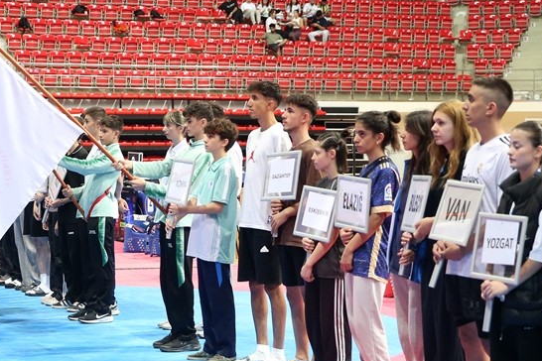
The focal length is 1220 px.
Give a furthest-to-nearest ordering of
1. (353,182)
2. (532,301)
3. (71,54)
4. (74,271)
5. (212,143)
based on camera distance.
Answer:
(71,54) → (74,271) → (212,143) → (353,182) → (532,301)

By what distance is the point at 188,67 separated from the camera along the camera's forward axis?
96.6 feet

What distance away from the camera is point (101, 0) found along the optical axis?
103 feet

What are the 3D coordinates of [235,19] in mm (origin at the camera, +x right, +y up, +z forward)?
(-932, 4239, 32164)

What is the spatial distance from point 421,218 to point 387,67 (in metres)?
25.5

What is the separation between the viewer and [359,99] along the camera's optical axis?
30.6 metres

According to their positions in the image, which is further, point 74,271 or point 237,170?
point 74,271

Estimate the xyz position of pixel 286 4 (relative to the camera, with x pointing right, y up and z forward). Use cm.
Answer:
(41, 479, 3332)

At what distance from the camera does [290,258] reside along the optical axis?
8.41 m

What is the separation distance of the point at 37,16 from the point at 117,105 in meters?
3.70

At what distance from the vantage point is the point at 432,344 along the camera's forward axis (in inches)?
275

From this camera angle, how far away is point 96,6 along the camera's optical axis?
31.0 meters

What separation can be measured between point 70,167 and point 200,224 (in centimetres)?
181

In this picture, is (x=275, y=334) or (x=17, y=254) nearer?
(x=275, y=334)

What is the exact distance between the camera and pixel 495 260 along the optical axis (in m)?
5.89

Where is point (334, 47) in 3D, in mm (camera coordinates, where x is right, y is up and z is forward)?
(1647, 3495, 32112)

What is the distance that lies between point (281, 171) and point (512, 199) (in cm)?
251

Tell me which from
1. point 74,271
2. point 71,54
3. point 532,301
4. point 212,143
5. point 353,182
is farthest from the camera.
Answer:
point 71,54

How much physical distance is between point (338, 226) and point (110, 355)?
8.52 ft

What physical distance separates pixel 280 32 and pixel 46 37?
21.0ft

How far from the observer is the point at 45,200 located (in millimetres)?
11561

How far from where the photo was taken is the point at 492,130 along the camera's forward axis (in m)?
6.54

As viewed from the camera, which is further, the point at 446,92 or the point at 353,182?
the point at 446,92
